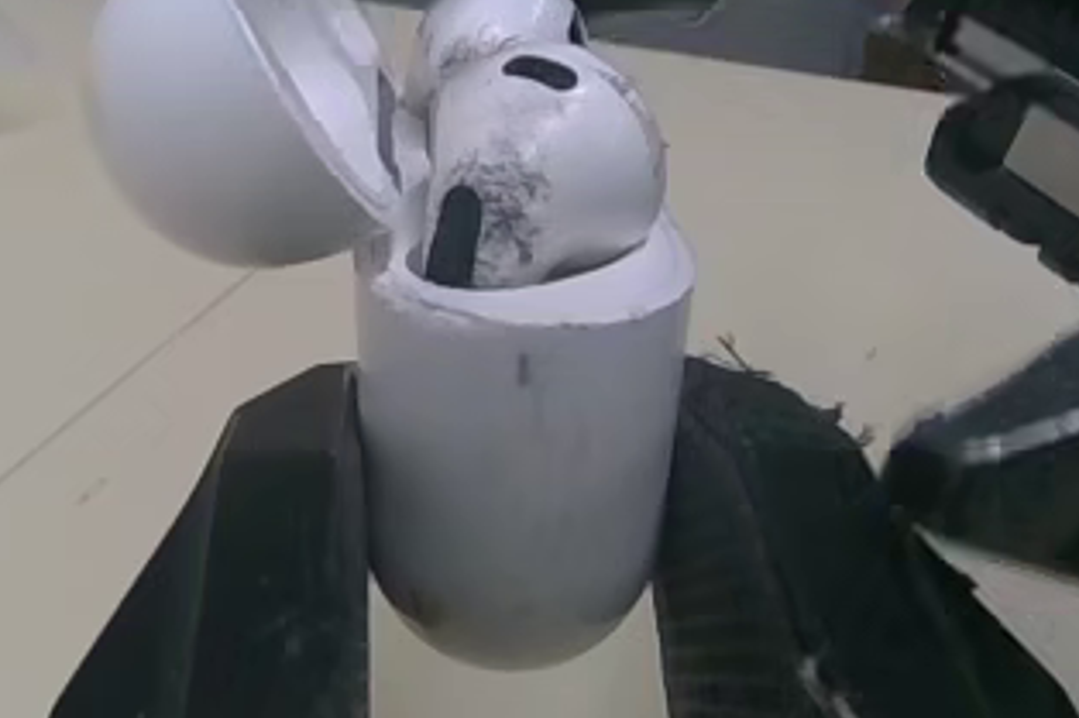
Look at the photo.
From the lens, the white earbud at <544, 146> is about 8 centimeters away.
